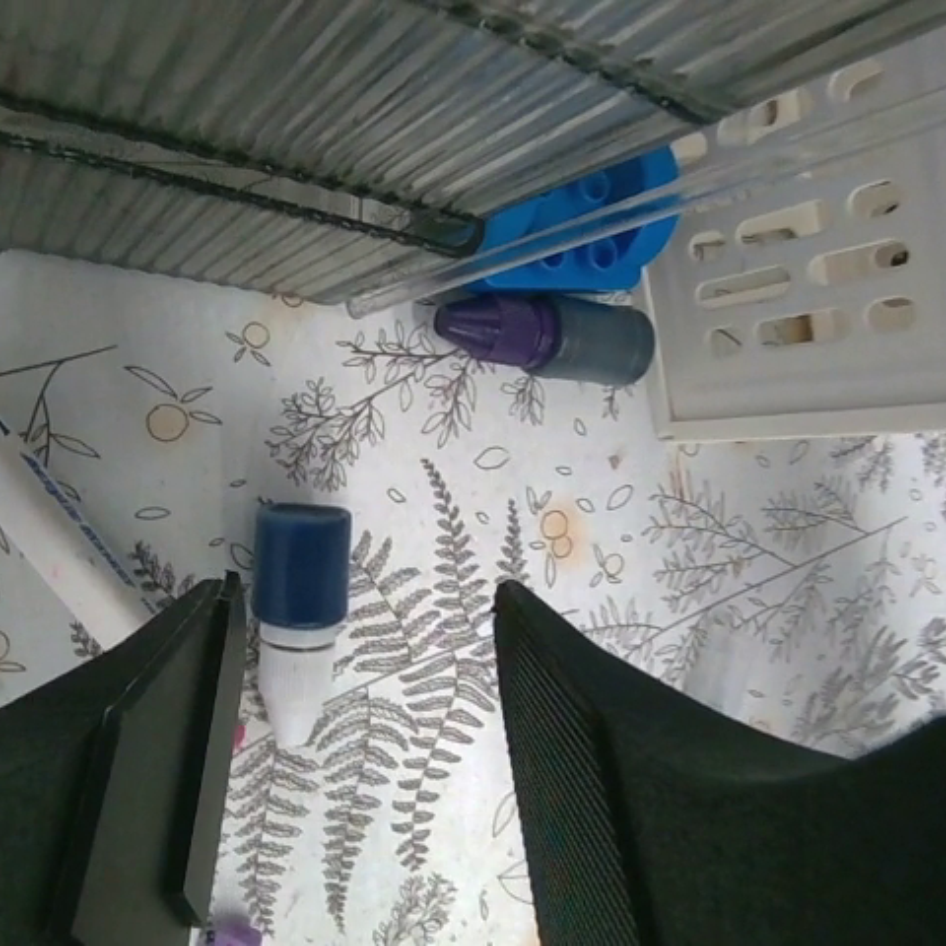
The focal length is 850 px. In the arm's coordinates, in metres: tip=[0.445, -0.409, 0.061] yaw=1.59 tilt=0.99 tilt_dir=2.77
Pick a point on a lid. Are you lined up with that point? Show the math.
Lid: pixel (300, 600)
Going straight down, the gripper lands at: (305, 576)
Error right in the image ≈ 0.000 m
Error up in the image ≈ -0.004 m
Image right, in the arm's axes = (cos(yaw), sin(yaw)) = (cos(1.59), sin(1.59)) = (-0.019, 1.000)
Image up, in the arm's axes = (-sin(yaw), cos(yaw)) = (-1.000, -0.019)
Move = error right × image right + error up × image up = 0.000 × (-0.019, 1.000) + (-0.004) × (-1.000, -0.019) = (0.004, 0.000) m
Goal = tip + move = (0.445, -0.409) + (0.004, 0.000) = (0.449, -0.409) m
Distance to move = √(0.004² + 0.000²) = 0.004 m
Lined up (within 0.02 m)? 0.004 < 0.02, so yes
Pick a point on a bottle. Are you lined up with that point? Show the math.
Bottle: pixel (560, 336)
Going straight down, the gripper lands at: (305, 576)
Error right in the image ≈ 0.065 m
Error up in the image ≈ 0.055 m
Image right, in the arm's axes = (cos(yaw), sin(yaw)) = (cos(1.59), sin(1.59)) = (-0.019, 1.000)
Image up, in the arm's axes = (-sin(yaw), cos(yaw)) = (-1.000, -0.019)
Move = error right × image right + error up × image up = 0.065 × (-0.019, 1.000) + 0.055 × (-1.000, -0.019) = (-0.056, 0.064) m
Goal = tip + move = (0.445, -0.409) + (-0.056, 0.064) = (0.389, -0.345) m
Distance to move = √((-0.056)² + 0.064²) = 0.085 m
Lined up (within 0.02 m)? 0.085 ≥ 0.02, so no
